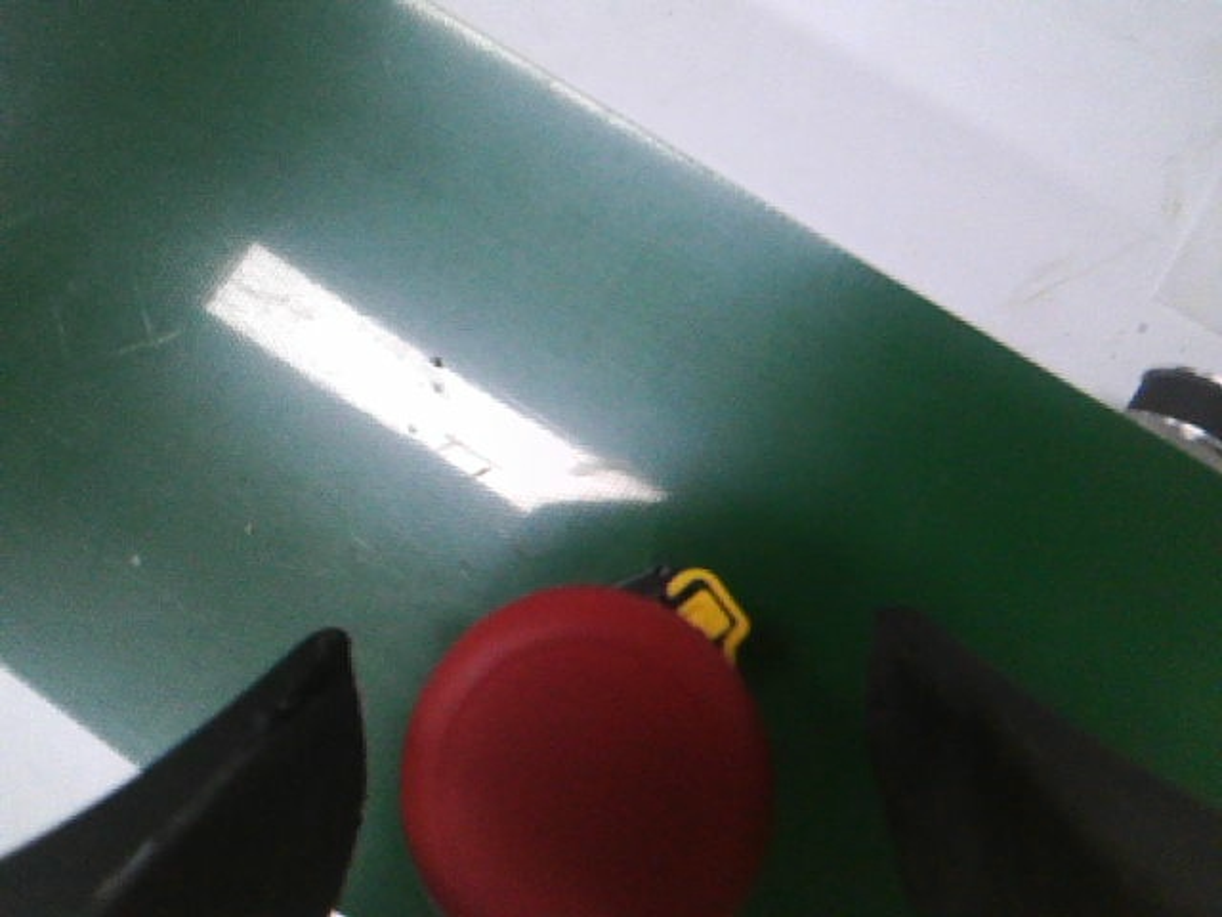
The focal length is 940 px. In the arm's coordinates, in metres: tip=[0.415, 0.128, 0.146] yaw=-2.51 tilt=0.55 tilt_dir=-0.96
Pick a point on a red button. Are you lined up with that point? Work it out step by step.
Red button: pixel (587, 774)
Where the gripper would land: (629, 694)
Gap right in the picture: about -0.005 m
Gap up in the picture: about -0.009 m
Picture right, in the arm's axes = (cos(yaw), sin(yaw)) = (cos(-2.51), sin(-2.51)) = (-0.807, -0.590)
Picture up, in the arm's axes = (-sin(yaw), cos(yaw)) = (0.590, -0.807)
Move = gap right * picture right + gap up * picture up = -0.005 * (-0.807, -0.590) + (-0.009) * (0.590, -0.807) = (-0.001, 0.010) m
Target = tip + move = (0.415, 0.128) + (-0.001, 0.010) = (0.414, 0.138) m
Distance to move = sqrt((-0.001)^2 + 0.010^2) = 0.010 m
Lined up (within 0.02 m)? 0.010 < 0.02, so yes
